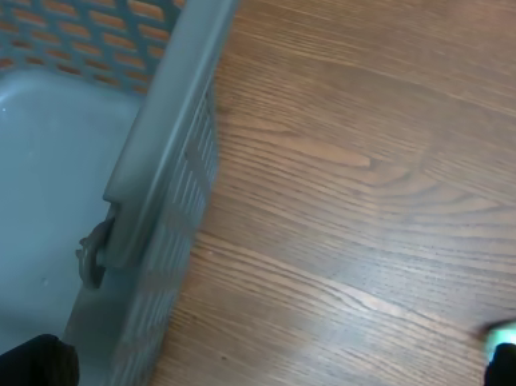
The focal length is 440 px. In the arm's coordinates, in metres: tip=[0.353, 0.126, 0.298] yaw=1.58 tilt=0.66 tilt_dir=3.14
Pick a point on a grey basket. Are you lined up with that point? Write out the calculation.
Grey basket: at (15, 62)
Where the gripper would land, going straight down: (271, 314)
Offset right in the picture: about -0.234 m
Offset up in the picture: about 0.220 m
Picture right, in the arm's axes = (cos(yaw), sin(yaw)) = (cos(1.58), sin(1.58)) = (-0.009, 1.000)
Picture up, in the arm's axes = (-sin(yaw), cos(yaw)) = (-1.000, -0.009)
Move = offset right * picture right + offset up * picture up = -0.234 * (-0.009, 1.000) + 0.220 * (-1.000, -0.009) = (-0.218, -0.236) m
Target = tip + move = (0.353, 0.126) + (-0.218, -0.236) = (0.135, -0.110) m
Distance to move = sqrt((-0.218)^2 + (-0.236)^2) = 0.321 m
Lined up (within 0.02 m)? 0.321 >= 0.02, so no
